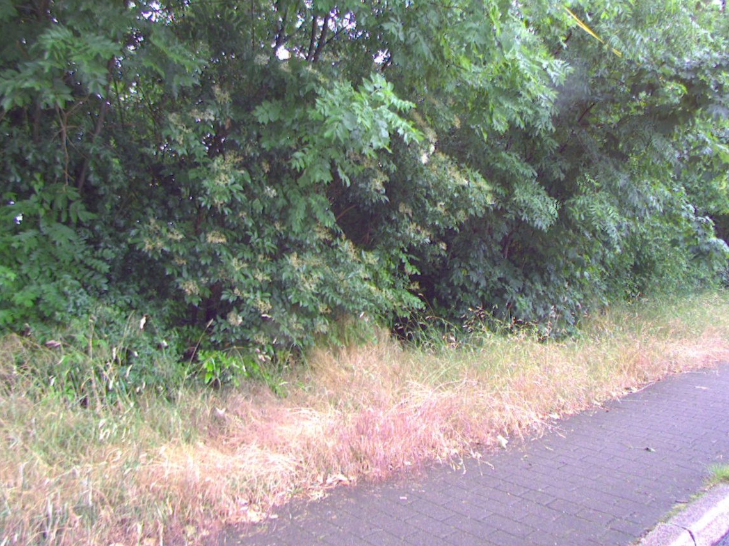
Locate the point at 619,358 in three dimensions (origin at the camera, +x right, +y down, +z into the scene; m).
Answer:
(2.75, 0.89, 7.29)

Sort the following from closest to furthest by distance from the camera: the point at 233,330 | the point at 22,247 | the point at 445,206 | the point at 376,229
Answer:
the point at 22,247, the point at 233,330, the point at 376,229, the point at 445,206

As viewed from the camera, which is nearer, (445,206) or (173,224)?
(173,224)

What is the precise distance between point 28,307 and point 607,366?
5.72 meters

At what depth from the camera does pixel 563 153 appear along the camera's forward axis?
899 cm

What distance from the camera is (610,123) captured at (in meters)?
8.24

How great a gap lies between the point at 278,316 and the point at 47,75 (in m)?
2.38

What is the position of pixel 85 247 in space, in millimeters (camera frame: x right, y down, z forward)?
(-2070, -185, 4513)

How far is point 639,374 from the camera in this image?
300 inches

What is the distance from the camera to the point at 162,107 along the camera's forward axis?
16.3 feet

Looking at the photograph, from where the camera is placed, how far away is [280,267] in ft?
16.0

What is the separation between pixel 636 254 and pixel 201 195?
9.48 metres

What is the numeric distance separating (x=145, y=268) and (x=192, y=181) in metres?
0.90

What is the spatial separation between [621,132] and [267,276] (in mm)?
5146

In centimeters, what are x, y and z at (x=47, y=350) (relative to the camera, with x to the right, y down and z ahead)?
(-204, 48, 392)

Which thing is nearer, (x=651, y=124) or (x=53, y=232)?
(x=53, y=232)

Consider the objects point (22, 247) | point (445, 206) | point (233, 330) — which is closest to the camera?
point (22, 247)

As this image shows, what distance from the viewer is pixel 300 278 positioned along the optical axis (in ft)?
17.6

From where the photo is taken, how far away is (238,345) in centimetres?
517

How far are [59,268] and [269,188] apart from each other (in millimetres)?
1640

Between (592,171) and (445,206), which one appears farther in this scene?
(592,171)

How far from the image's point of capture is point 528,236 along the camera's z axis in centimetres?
929

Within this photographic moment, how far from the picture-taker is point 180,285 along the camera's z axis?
4.55m
